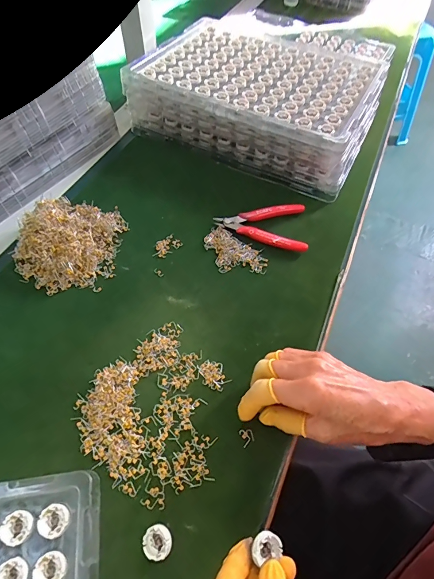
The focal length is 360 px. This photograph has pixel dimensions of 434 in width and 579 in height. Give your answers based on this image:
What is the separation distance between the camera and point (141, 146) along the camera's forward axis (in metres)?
0.565

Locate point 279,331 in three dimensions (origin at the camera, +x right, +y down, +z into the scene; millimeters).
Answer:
(69, 47, 392)

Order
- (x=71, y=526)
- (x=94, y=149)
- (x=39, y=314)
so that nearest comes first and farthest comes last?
(x=71, y=526) < (x=39, y=314) < (x=94, y=149)

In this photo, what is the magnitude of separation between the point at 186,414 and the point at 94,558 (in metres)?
0.128

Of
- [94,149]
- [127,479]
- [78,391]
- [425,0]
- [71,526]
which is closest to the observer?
[71,526]

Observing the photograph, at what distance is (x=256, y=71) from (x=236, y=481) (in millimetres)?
569

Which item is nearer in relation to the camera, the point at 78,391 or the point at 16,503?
the point at 16,503

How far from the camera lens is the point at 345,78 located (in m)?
0.551

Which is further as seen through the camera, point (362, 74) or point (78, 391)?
point (362, 74)

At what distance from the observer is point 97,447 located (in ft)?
1.050

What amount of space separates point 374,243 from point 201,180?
3.613 ft

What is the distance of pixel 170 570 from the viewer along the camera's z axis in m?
0.277

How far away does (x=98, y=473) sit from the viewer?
309 mm

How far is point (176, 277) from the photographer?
16.97 inches

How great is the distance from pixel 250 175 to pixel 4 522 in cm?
48.6

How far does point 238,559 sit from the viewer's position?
24.9 centimetres

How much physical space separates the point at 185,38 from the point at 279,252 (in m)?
0.440

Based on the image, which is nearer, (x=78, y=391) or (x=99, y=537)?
(x=99, y=537)

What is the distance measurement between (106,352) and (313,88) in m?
0.480

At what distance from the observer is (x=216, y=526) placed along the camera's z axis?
0.294 meters

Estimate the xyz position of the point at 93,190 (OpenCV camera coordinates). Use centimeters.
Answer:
(-17.6, -14.1, 50.7)

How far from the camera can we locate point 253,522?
297mm

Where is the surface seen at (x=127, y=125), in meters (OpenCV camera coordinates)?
(-0.145, -0.267, 0.579)
